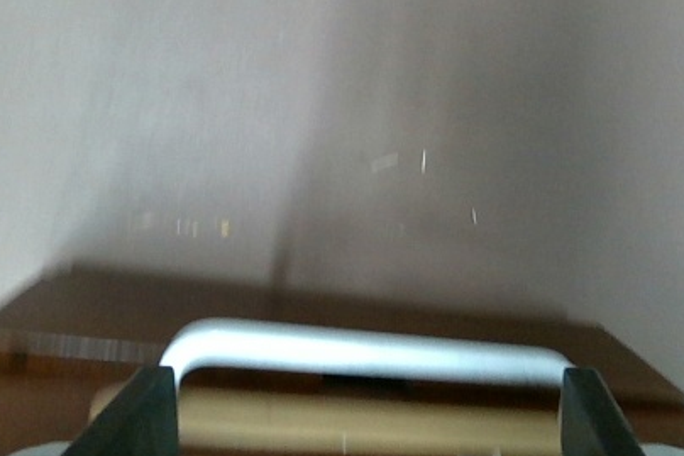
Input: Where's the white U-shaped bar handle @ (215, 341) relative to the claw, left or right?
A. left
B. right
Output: A.
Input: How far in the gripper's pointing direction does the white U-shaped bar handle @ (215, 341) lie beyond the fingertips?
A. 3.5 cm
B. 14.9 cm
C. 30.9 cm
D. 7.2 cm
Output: D.
